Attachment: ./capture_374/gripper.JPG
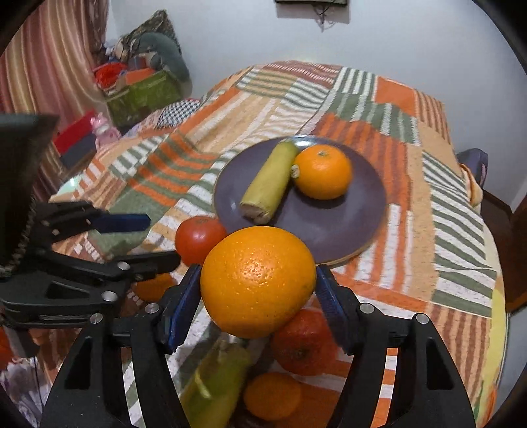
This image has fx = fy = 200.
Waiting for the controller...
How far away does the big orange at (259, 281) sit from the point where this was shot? 0.090 m from the camera.
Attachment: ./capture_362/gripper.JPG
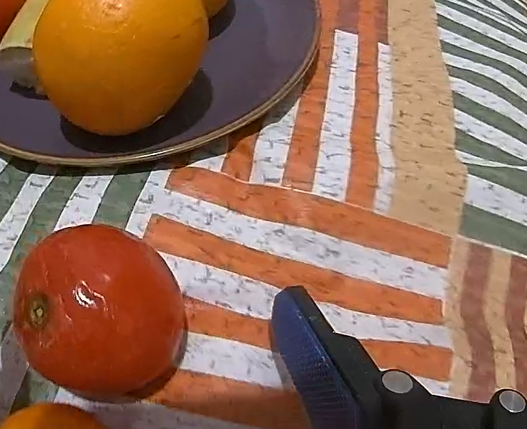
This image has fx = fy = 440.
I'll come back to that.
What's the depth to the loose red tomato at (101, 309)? Close to 0.096 m.
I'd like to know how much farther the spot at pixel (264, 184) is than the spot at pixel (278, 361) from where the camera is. Just about 0.033 m.
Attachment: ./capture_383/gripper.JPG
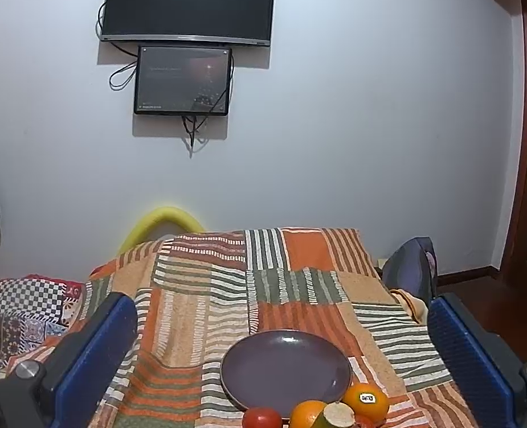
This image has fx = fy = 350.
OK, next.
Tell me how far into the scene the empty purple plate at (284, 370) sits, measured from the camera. About 0.503 m from the camera.
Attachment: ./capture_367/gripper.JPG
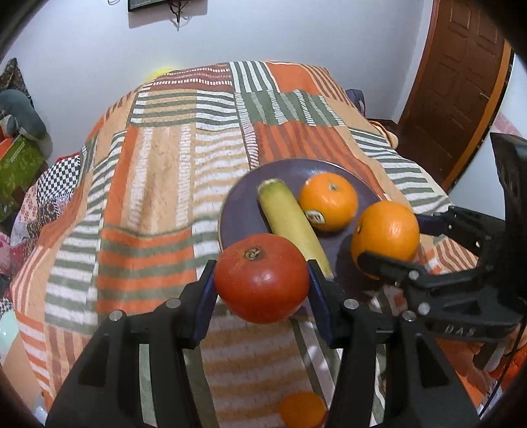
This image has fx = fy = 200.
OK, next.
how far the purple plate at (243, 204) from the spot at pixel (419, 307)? Just about 0.186 m.
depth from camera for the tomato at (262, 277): The camera is 0.089 m from the tomato at (262, 277).
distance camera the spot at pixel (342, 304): It's roughly 0.075 m from the lens.
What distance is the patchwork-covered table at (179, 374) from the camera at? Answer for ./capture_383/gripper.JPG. It's roughly 0.491 m from the lens.
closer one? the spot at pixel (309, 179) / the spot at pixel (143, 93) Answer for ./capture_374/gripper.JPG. The spot at pixel (309, 179) is closer to the camera.
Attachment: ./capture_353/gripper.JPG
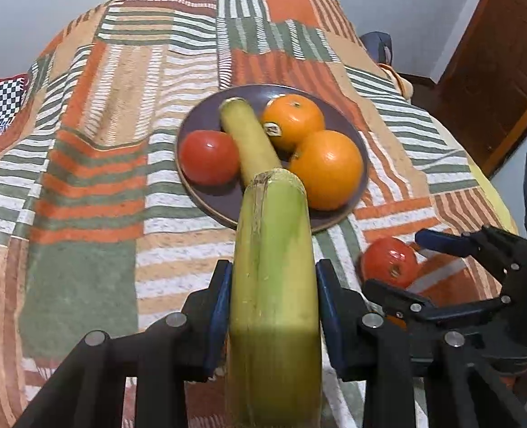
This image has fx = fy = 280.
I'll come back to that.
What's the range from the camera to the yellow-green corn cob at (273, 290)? It's roughly 0.099 m from the lens.
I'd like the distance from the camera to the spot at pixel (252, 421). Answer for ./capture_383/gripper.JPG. Roughly 0.365 m.
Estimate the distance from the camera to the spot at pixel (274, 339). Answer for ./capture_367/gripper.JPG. That's 0.148 m.
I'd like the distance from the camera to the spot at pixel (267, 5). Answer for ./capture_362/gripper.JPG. 0.206 m.
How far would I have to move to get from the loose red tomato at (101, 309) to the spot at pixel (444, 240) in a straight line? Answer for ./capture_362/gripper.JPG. They're about 0.131 m apart.
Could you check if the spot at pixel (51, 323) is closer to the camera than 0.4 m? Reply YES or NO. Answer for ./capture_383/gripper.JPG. NO.
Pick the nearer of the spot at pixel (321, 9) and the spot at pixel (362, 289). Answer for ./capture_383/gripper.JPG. The spot at pixel (362, 289).
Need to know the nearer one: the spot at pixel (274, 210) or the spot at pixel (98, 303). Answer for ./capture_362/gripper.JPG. Pretty sure it's the spot at pixel (98, 303).
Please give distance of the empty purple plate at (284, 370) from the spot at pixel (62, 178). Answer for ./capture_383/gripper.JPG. Estimated: 1.342 m.
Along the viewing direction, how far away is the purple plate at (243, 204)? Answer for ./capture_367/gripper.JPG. It's roughly 0.217 m from the lens.
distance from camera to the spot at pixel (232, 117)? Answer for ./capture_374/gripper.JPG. I'd estimate 0.345 m.
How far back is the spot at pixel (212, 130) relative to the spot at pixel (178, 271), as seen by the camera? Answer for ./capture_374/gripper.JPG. Close to 0.147 m.
